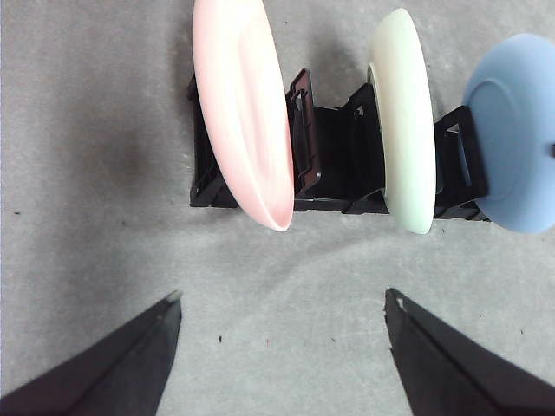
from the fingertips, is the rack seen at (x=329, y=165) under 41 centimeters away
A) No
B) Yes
B
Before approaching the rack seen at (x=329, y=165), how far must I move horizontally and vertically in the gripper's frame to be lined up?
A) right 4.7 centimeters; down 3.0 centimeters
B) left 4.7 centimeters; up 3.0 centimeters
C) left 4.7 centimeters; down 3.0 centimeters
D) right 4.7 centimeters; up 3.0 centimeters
A
